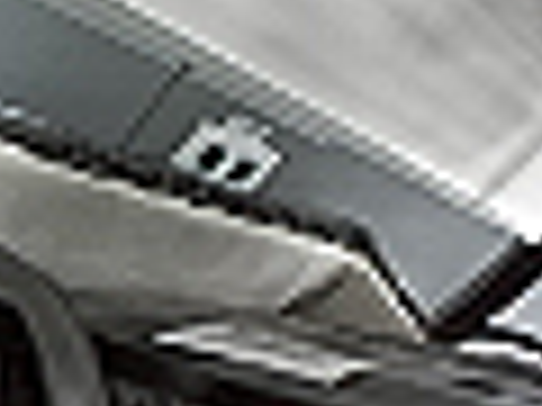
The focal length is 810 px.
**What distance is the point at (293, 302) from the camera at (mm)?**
515

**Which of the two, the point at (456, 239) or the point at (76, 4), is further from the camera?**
point at (456, 239)

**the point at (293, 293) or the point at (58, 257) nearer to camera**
point at (58, 257)

